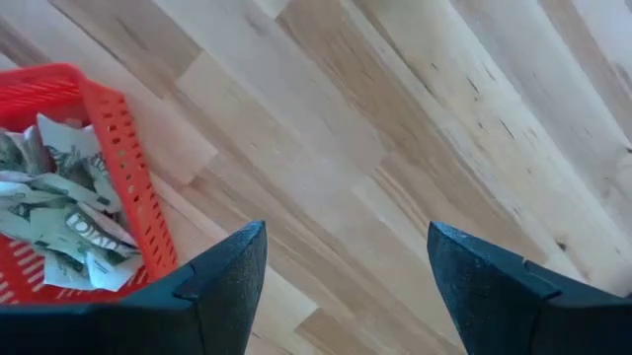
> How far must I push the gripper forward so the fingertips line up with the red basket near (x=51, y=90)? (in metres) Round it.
~0.08 metres
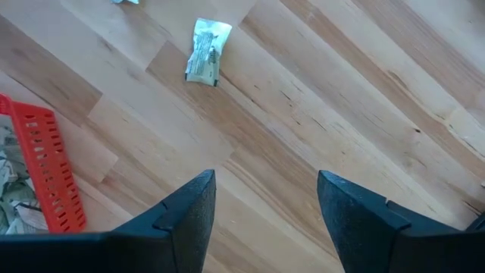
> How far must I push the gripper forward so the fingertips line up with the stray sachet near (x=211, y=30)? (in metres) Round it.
~0.16 metres
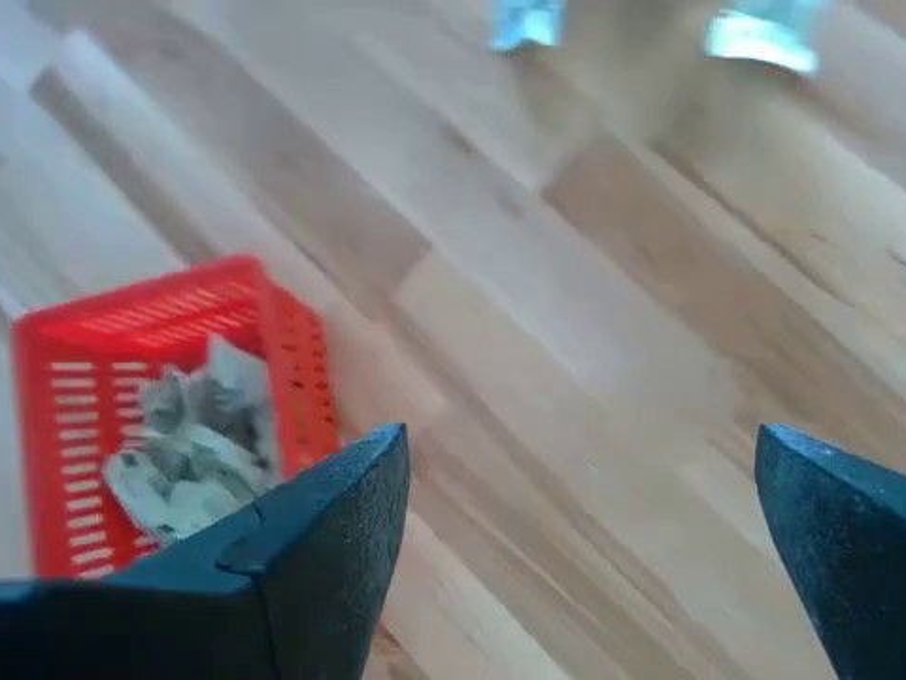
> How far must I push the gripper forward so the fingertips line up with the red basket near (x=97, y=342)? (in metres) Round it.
~0.15 metres
